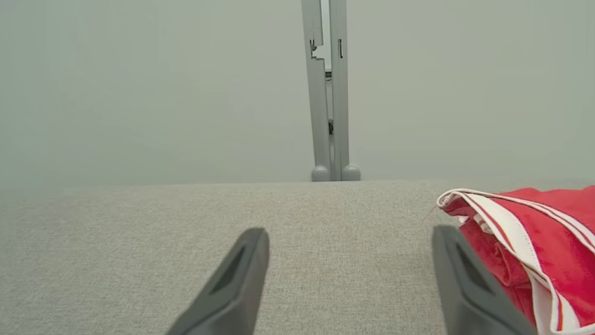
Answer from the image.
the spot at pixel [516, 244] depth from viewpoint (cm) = 25.8
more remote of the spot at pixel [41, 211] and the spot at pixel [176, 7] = spot at pixel [176, 7]
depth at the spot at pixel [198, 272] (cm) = 36.6
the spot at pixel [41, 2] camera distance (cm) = 86.2
